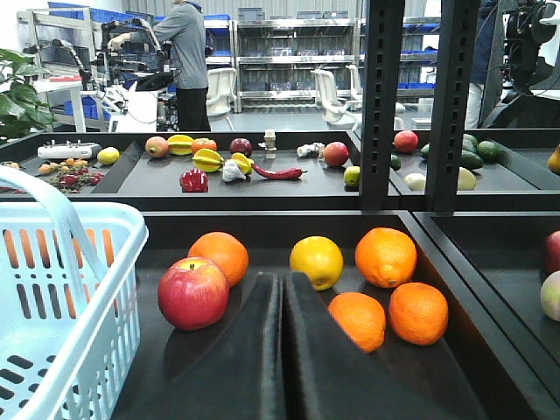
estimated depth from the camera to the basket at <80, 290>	446 millimetres
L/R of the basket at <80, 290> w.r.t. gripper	left
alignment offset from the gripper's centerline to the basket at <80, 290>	206 millimetres to the left, 180 millimetres down
